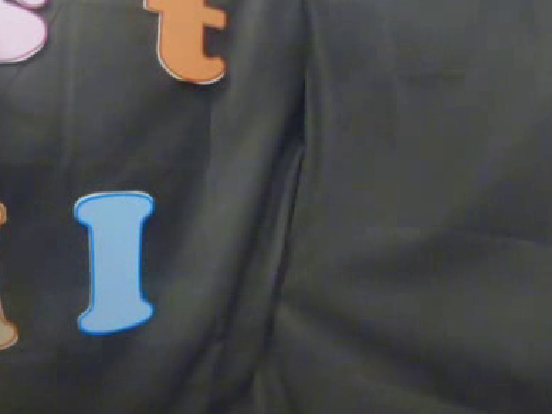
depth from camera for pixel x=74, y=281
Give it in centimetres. 77.5 centimetres.
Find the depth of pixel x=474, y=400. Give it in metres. 0.655 metres.
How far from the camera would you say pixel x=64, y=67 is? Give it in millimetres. 753 millimetres.
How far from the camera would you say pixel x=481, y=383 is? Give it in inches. 25.5 inches.
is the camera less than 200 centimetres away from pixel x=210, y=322 Yes.
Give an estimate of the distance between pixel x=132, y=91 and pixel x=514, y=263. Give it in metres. 0.745 metres.
